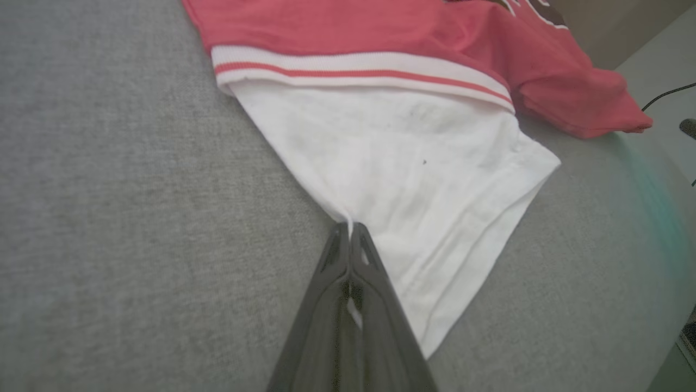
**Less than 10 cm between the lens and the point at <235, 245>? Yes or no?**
yes

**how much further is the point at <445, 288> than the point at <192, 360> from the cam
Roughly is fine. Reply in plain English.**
Something like 3 cm.

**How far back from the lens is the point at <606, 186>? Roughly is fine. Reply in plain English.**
Depth: 21 cm.

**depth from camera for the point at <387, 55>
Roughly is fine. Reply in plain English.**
I'd say 13 cm.

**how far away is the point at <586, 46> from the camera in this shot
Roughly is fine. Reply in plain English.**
It's roughly 56 cm from the lens.

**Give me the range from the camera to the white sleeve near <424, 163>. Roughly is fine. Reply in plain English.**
It's roughly 12 cm from the lens.

